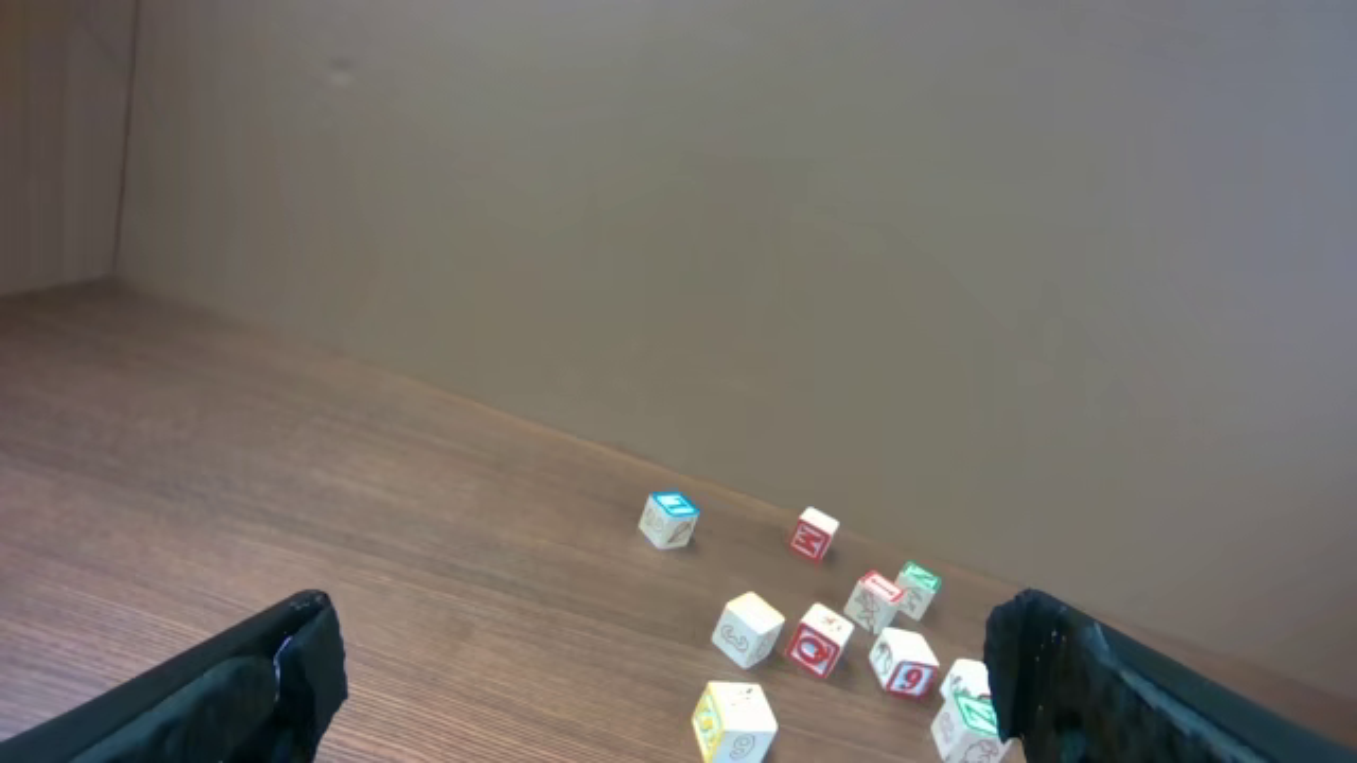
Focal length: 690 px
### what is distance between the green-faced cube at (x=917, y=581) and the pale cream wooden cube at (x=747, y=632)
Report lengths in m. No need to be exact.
0.19 m

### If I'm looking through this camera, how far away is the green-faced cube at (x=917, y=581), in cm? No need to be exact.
55 cm

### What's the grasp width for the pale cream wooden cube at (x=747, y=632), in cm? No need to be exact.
4 cm

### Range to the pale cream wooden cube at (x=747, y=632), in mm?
424 mm

